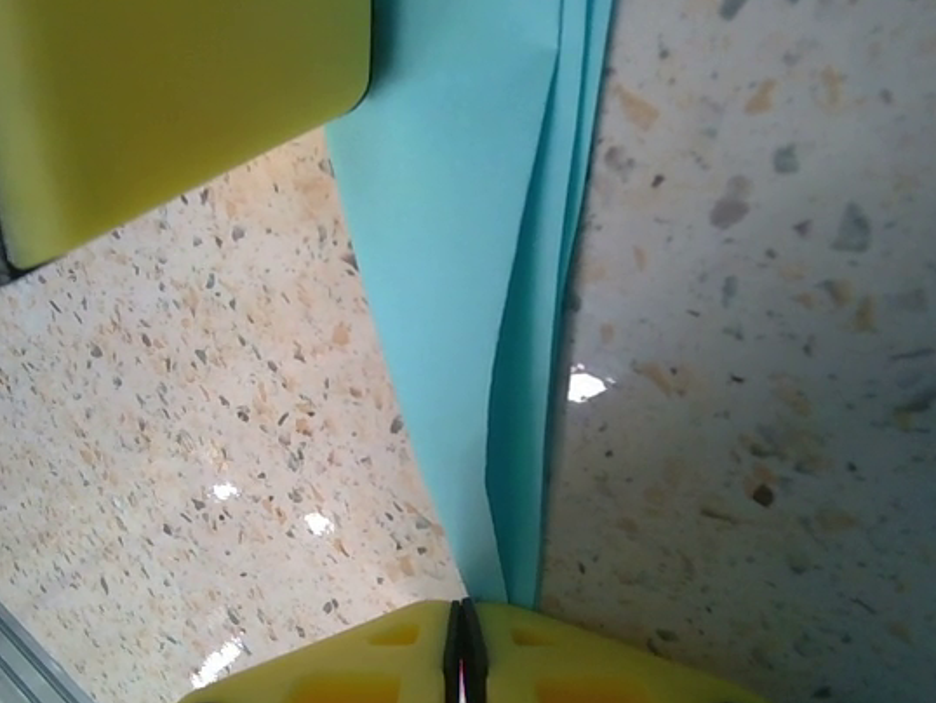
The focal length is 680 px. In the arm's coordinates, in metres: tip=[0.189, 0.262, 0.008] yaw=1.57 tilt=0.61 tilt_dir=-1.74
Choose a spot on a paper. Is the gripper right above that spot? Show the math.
Paper: at (479, 253)
Where the gripper would land: (476, 622)
Gap right in the picture: about 0.003 m
Gap up in the picture: about 0.052 m
Picture right, in the arm's axes = (cos(yaw), sin(yaw)) = (cos(1.57), sin(1.57)) = (0.001, 1.000)
Picture up, in the arm's axes = (-sin(yaw), cos(yaw)) = (-1.000, 0.001)
Move = gap right * picture right + gap up * picture up = 0.003 * (0.001, 1.000) + 0.052 * (-1.000, 0.001) = (-0.052, 0.003) m
Target = tip + move = (0.189, 0.262) + (-0.052, 0.003) = (0.137, 0.265) m
Distance to move = sqrt((-0.052)^2 + 0.003^2) = 0.052 m
Lined up (within 0.02 m)? 0.052 >= 0.02, so no
